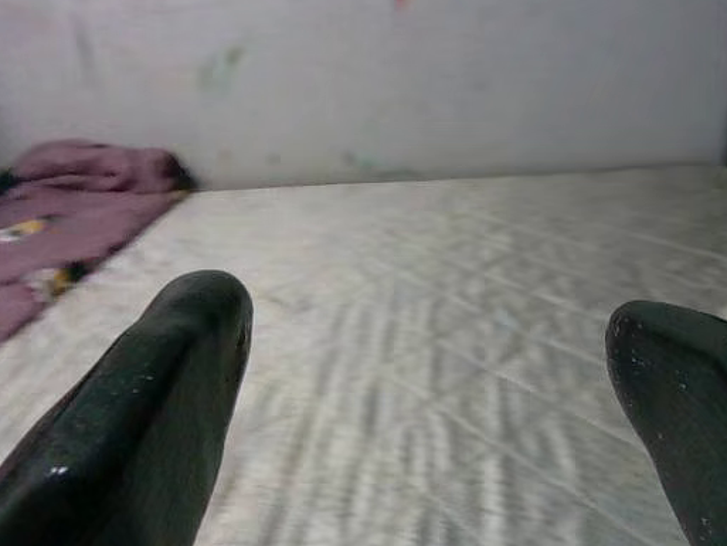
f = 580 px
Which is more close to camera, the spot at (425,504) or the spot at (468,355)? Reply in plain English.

Of the spot at (425,504) and the spot at (468,355), the camera is closer to the spot at (425,504).

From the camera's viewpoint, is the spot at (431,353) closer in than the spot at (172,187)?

yes

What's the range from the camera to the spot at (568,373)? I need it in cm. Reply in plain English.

Judging by eye, the spot at (568,373) is 68.5 centimeters from the camera.

